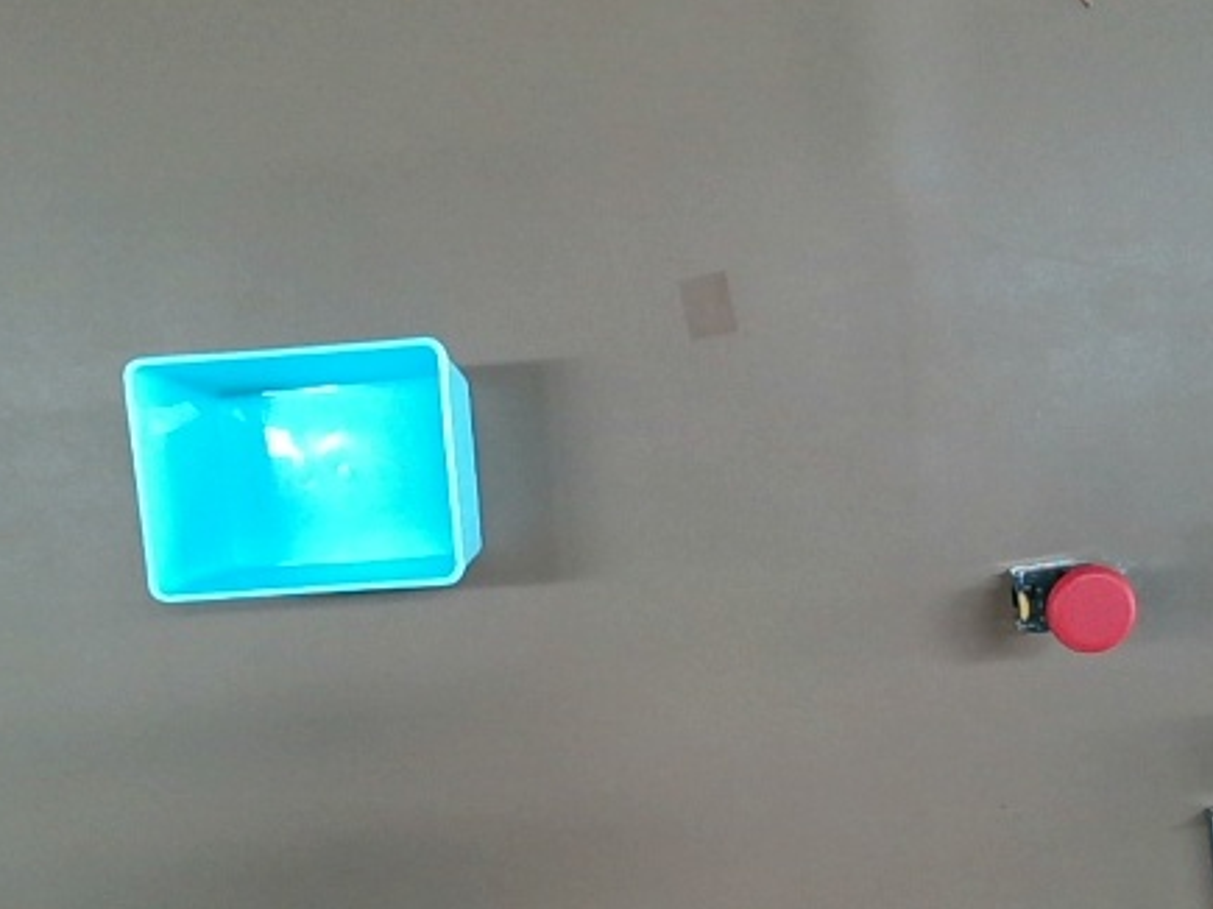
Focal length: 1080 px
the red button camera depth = 470 mm.
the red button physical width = 39 mm.
